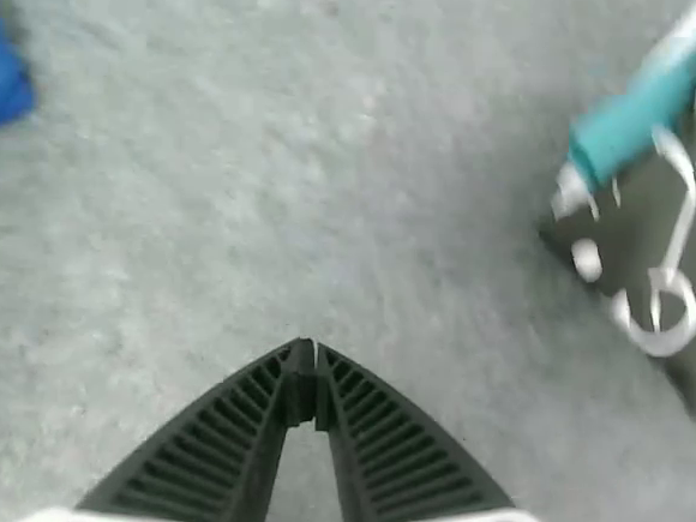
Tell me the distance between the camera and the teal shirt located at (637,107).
roughly 0.230 meters
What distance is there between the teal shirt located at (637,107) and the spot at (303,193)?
roughly 0.149 meters
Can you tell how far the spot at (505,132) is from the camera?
roughly 0.258 meters
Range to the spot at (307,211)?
roughly 0.253 meters
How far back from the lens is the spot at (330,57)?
roughly 0.253 meters
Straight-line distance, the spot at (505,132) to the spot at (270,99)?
roughly 0.112 meters
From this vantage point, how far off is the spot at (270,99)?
roughly 0.252 meters
